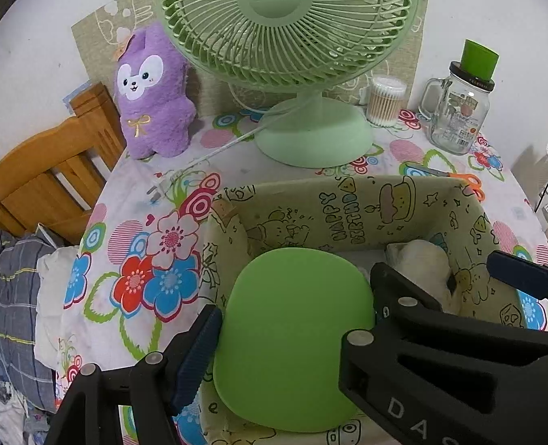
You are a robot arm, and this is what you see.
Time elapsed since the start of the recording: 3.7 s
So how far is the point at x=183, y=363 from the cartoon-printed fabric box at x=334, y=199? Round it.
That's roughly 14 cm.

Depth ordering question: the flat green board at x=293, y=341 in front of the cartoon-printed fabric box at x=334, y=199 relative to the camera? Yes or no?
yes

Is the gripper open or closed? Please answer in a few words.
The gripper appears open.

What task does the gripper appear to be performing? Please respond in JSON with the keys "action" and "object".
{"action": "picking up or placing an item in a box", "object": "flat green rounded item"}

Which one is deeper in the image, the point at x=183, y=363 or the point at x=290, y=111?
The point at x=290, y=111, by depth.

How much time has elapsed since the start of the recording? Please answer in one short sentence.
The elapsed time is 3.7 seconds.

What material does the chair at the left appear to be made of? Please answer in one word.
Wood

